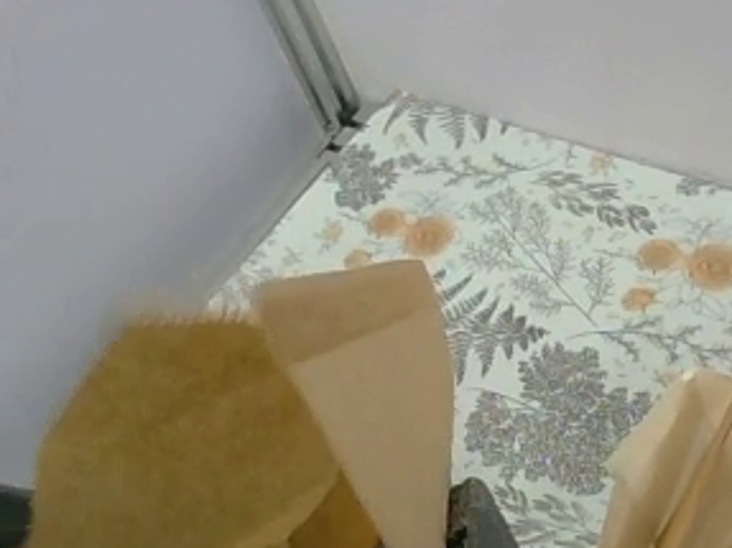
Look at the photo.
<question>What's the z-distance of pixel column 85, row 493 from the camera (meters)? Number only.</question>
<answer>0.132</answer>
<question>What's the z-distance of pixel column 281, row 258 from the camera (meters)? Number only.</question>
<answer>0.800</answer>
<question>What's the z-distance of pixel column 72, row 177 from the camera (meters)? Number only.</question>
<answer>0.751</answer>
